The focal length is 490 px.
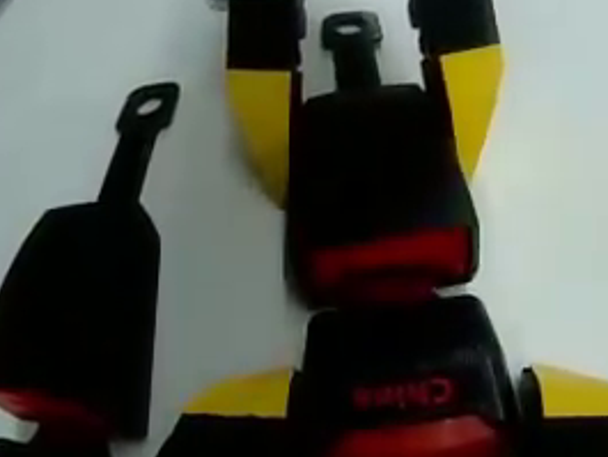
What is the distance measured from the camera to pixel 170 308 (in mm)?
154

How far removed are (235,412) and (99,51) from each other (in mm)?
240

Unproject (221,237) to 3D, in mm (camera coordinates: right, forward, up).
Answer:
(-28, 166, -3)

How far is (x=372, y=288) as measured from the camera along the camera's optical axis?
12.9cm

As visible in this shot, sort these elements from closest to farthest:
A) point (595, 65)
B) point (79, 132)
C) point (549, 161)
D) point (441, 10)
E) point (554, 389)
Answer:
point (554, 389) < point (441, 10) < point (549, 161) < point (595, 65) < point (79, 132)

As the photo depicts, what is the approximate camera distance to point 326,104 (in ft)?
0.50

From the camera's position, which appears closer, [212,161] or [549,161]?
[549,161]

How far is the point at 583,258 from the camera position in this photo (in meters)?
0.14

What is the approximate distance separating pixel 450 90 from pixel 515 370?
0.09m

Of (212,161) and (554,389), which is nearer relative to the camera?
(554,389)

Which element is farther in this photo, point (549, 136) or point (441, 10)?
point (549, 136)

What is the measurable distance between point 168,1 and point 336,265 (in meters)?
0.23

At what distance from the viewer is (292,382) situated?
0.338ft

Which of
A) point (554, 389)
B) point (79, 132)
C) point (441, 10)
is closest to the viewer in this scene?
point (554, 389)

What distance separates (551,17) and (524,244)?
14.2 centimetres

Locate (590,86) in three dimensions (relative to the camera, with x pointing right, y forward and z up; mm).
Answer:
(122, 176, 60)

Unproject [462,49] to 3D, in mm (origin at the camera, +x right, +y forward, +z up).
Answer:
(47, 134, 54)

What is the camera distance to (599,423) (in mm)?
74

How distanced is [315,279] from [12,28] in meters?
0.34

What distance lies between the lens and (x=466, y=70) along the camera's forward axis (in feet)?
0.45

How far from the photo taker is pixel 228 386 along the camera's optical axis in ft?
0.33

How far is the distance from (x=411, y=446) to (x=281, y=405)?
0.099ft

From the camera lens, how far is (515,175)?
0.16 metres
